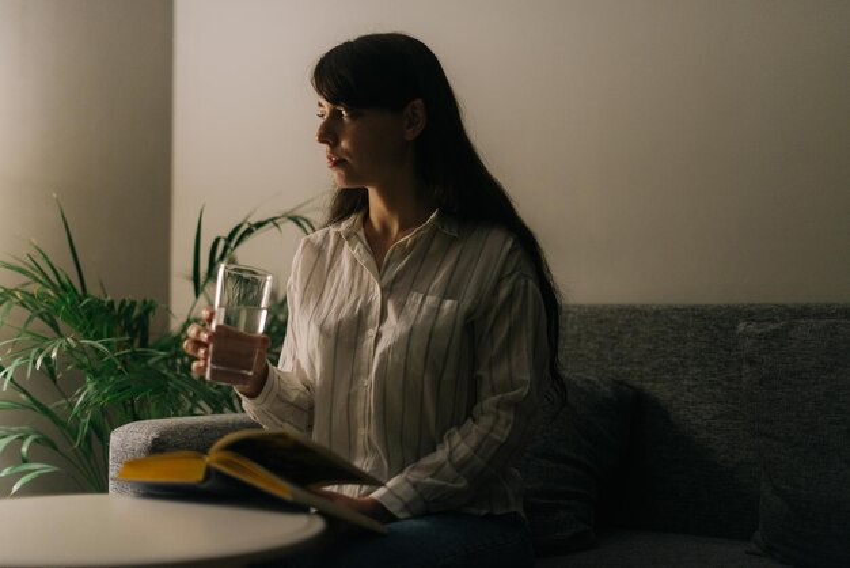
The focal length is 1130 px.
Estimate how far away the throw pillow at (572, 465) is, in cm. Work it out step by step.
Edges: (606, 378), (540, 555)
Real size ~ 34.2 cm
Apparent size = sqrt((606 - 540)**2 + (555 - 378)**2) = 189 px
Depth = focal length * real size / apparent size = 1130 * 34.2 / 189 = 204.5 cm
